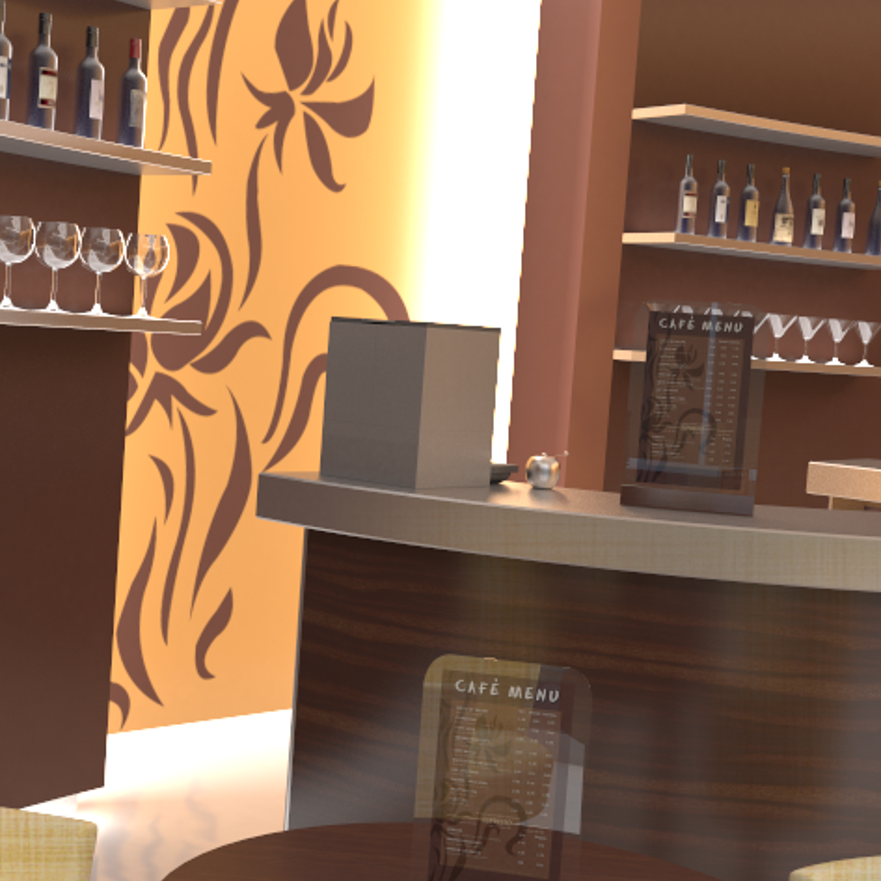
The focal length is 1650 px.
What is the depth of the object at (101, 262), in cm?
423.7
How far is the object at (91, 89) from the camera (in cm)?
414.1
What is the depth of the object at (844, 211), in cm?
637.1
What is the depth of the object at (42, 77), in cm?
399.6
